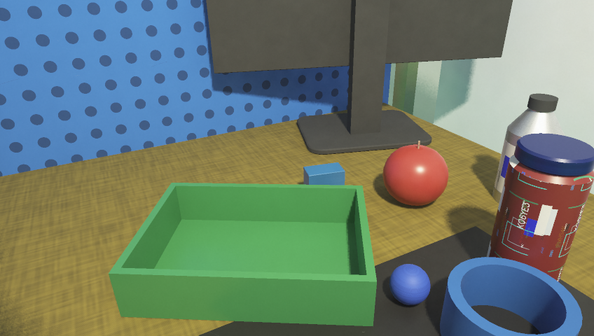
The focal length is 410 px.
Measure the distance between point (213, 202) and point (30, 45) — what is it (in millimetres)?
365

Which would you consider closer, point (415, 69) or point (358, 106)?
point (358, 106)

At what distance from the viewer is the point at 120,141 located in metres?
0.702

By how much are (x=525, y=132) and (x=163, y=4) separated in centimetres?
54.7

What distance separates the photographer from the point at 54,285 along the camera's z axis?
0.423m

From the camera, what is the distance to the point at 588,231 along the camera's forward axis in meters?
0.486

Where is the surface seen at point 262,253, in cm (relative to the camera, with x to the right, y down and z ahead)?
(-3.8, 9.4, 45.6)

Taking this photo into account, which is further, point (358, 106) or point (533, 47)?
point (533, 47)

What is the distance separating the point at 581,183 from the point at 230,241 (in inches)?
13.52

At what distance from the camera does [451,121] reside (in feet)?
3.273

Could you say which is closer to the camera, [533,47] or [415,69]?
[533,47]

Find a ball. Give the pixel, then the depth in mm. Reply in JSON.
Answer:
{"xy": [410, 284], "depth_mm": 369}

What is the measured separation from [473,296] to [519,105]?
1.906 ft

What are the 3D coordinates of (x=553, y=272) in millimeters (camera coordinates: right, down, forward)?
(229, 94, 371)

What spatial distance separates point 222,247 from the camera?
1.531 ft

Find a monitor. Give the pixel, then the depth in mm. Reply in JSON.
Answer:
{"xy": [357, 47], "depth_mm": 670}

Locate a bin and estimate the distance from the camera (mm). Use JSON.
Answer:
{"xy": [251, 244], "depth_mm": 470}

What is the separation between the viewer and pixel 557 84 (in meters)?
0.750

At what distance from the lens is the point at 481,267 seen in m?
0.365

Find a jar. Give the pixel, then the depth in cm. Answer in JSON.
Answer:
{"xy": [543, 201], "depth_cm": 34.1}

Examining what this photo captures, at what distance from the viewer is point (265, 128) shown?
0.801 metres
